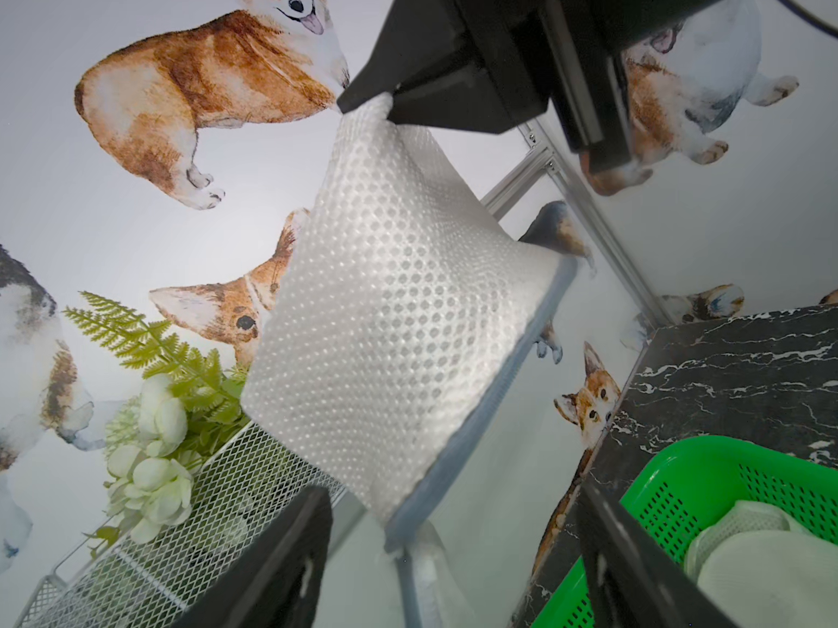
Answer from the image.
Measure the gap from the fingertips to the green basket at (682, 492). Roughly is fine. approximately 0.43 meters
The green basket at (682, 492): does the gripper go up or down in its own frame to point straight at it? down
